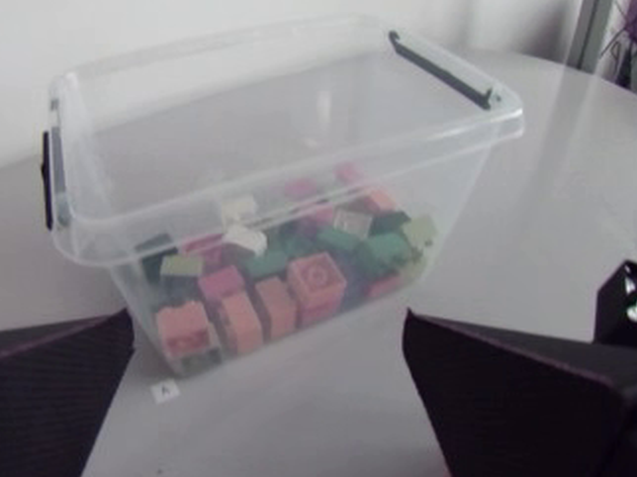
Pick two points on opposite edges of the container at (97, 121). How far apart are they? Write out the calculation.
Physical size ~ 23.5 cm
Edges: (251, 30), (324, 321)
Apparent size = sqrt((324 - 251)**2 + (321 - 30)**2) = 300 px
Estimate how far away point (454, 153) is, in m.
0.229
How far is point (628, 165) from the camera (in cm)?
50.0
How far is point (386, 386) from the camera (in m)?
0.299
